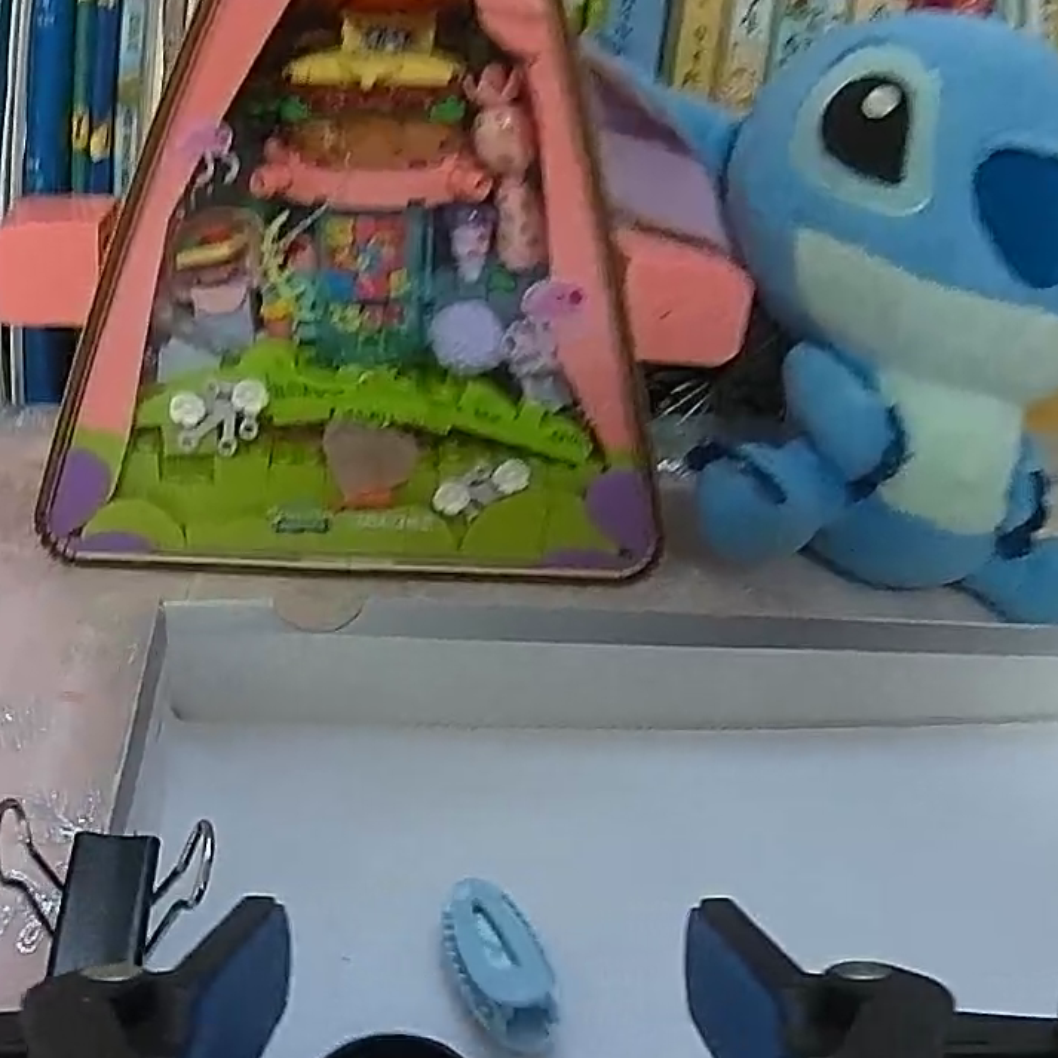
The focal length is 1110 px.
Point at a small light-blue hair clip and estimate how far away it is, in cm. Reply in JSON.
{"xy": [496, 966], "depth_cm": 20.1}
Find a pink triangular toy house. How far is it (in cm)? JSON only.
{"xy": [355, 266], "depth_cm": 28.7}
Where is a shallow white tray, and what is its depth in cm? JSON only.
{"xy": [653, 640], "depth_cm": 26.6}
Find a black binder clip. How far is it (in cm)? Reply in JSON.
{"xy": [98, 897], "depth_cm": 17.2}
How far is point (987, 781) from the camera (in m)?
0.27
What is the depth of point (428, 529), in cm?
32.3
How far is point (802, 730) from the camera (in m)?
0.28
